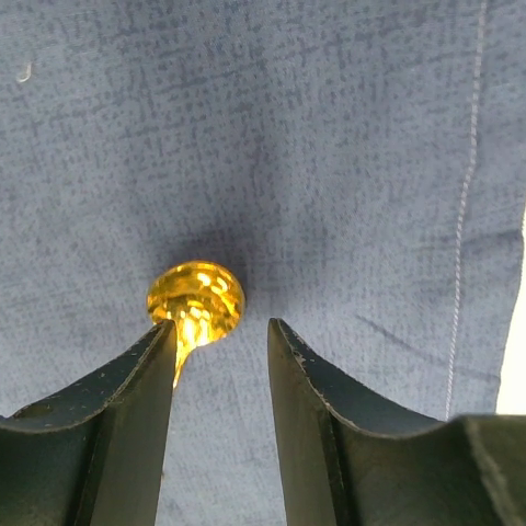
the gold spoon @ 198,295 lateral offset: 0.007 m left.
